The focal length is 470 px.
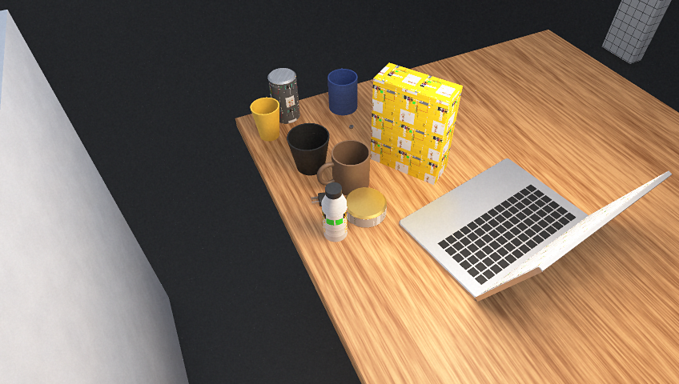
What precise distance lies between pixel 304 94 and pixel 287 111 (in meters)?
1.239

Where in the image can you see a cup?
[267, 121]

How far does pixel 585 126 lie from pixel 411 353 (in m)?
0.734

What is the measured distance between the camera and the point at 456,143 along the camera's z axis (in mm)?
1095

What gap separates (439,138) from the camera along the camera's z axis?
0.913 metres

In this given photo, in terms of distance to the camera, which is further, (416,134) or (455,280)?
(416,134)

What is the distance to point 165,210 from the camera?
182.3 centimetres

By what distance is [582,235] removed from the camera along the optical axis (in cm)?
66.8

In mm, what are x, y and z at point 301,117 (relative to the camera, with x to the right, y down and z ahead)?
(-95, -188, 1176)

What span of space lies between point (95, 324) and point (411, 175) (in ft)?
2.156

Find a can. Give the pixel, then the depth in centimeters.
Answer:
(285, 94), 109.0 centimeters

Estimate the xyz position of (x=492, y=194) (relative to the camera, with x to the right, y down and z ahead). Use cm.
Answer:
(31.6, 0.6, 96.7)

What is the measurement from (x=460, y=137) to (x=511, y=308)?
450 millimetres

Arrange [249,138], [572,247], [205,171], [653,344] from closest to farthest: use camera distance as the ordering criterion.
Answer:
[572,247] < [653,344] < [249,138] < [205,171]

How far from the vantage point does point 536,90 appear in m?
1.232

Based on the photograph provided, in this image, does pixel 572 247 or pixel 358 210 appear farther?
pixel 358 210

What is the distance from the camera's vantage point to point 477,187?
98.1cm

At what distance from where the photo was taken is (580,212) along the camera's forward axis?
929 mm

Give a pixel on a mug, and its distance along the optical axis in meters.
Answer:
[348, 173], 0.940 meters

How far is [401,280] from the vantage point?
84.6 cm
